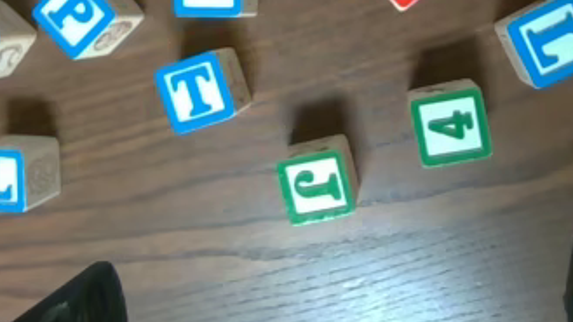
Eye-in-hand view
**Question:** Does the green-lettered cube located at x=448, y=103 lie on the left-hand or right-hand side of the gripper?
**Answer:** Right.

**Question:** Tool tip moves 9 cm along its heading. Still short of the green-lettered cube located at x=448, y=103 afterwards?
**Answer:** yes

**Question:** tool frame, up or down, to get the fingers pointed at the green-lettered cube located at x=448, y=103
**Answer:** Down.

